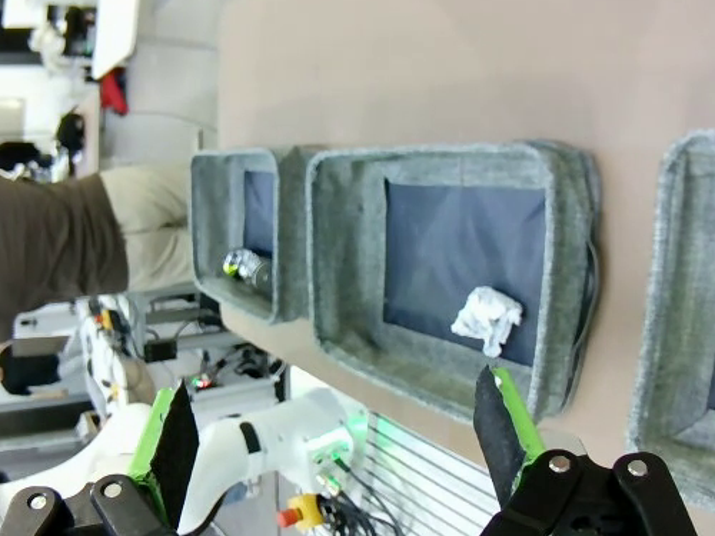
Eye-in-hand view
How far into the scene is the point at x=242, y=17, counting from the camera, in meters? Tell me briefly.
The point at x=242, y=17 lies at roughly 0.808 m from the camera.
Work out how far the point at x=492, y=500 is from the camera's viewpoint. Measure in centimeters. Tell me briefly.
The estimated depth of the point at x=492, y=500 from the camera is 66.6 cm.
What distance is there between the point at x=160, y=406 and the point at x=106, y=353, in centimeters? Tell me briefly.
Measured in 3D, the distance from the point at x=160, y=406 to the point at x=106, y=353 is 236.4 cm.
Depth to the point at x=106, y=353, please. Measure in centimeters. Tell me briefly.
In camera coordinates, the point at x=106, y=353 has a depth of 218.9 cm.
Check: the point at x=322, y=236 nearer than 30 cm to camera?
no
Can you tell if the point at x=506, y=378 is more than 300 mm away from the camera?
no
